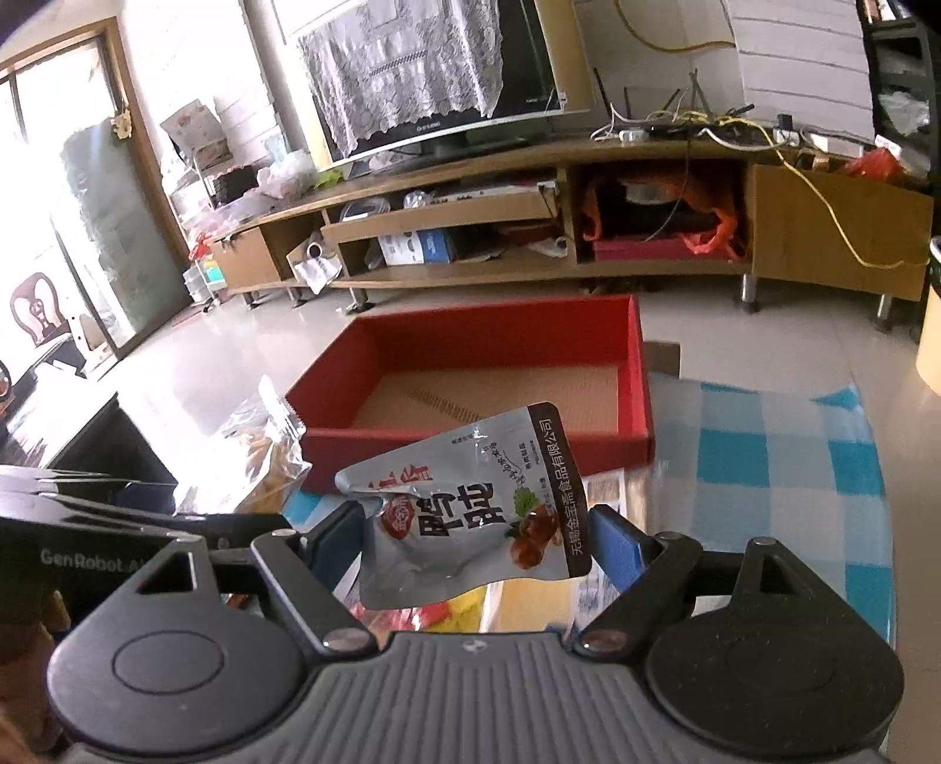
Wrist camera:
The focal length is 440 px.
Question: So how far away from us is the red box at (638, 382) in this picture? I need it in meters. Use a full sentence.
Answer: The red box at (638, 382) has a depth from the camera of 0.272 m.

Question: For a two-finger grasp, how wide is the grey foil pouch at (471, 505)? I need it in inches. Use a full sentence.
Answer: The estimated width of the grey foil pouch at (471, 505) is 2.8 in.

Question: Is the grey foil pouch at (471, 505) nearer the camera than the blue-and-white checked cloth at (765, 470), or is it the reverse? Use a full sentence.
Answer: Of the grey foil pouch at (471, 505) and the blue-and-white checked cloth at (765, 470), nearest the camera position is the grey foil pouch.

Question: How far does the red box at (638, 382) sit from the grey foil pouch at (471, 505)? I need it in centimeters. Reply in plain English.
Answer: Straight-line distance, the grey foil pouch at (471, 505) to the red box at (638, 382): 17.8 cm.

